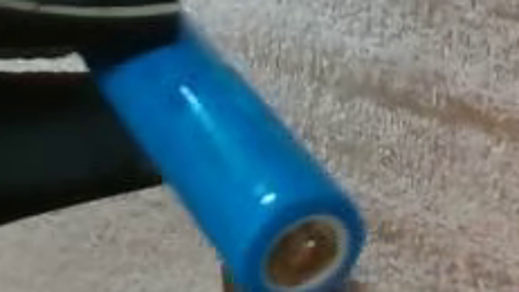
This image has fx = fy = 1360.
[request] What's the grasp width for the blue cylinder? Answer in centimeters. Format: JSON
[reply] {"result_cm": 1.7}
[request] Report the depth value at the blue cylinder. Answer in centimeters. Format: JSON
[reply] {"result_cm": 17.2}
